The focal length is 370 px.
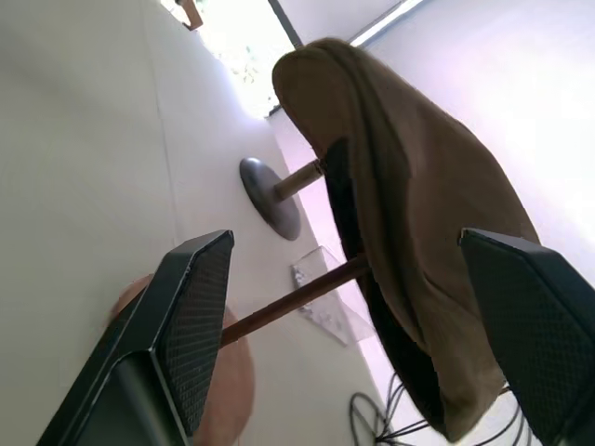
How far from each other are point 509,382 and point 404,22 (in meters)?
1.106

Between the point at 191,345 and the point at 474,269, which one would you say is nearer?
the point at 191,345

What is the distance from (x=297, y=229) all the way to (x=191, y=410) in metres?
0.652

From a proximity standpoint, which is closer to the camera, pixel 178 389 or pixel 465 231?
pixel 178 389

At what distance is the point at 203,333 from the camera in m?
0.077

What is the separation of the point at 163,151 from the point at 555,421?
45.5 centimetres

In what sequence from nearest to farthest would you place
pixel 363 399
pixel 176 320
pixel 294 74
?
pixel 176 320 < pixel 294 74 < pixel 363 399

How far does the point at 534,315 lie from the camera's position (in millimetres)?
71

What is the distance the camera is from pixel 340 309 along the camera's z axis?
0.612 meters

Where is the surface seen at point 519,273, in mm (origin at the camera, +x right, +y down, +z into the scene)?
(48, 11, 77)

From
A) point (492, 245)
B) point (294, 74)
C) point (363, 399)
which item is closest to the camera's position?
point (492, 245)

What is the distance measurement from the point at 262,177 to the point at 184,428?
0.607 metres

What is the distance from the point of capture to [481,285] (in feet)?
0.304

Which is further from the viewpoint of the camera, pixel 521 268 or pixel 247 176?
pixel 247 176

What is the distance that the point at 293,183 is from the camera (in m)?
0.626

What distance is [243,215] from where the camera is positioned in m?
0.564

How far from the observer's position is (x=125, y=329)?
0.060 metres

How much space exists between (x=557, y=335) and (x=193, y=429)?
0.069 meters

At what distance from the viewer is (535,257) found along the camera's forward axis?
75 mm

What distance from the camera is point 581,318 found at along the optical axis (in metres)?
0.061

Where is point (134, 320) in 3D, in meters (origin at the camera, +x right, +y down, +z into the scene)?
(-0.027, 0.017, 0.062)

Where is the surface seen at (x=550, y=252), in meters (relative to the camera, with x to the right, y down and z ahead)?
(0.055, 0.006, 0.077)
